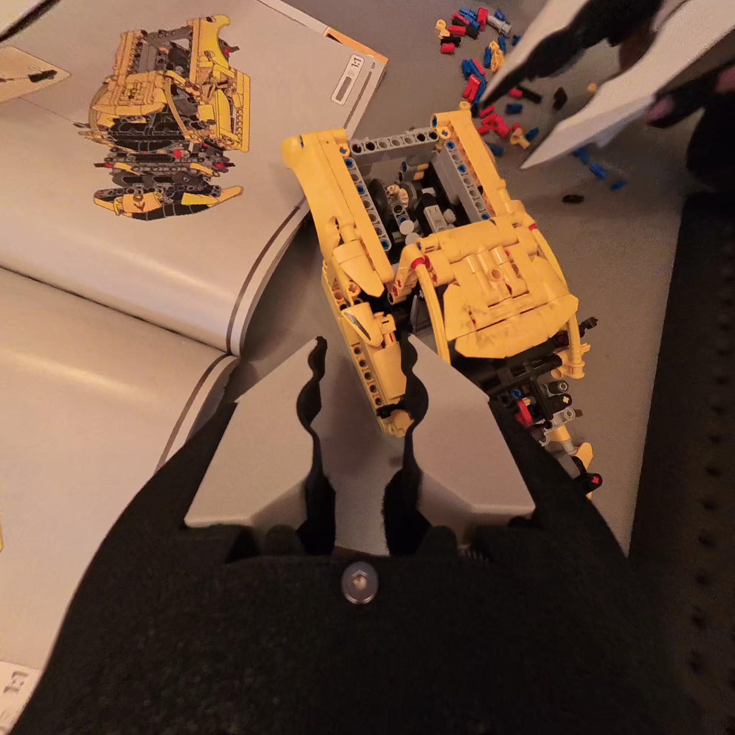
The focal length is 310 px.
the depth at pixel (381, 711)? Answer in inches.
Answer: Pixel (381, 711) has a depth from the camera of 1.5 in.
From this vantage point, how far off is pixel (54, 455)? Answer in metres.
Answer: Pixel (54, 455) is at a depth of 0.128 m.
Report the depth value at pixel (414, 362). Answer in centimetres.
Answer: Relative to the camera, pixel (414, 362) sits at a depth of 11.6 cm.
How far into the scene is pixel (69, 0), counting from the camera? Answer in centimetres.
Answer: The depth of pixel (69, 0) is 19.2 cm.
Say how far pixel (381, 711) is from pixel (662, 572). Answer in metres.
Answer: From pixel (381, 711) to pixel (662, 572) it is 0.233 m.
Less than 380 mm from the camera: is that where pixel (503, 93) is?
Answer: Yes
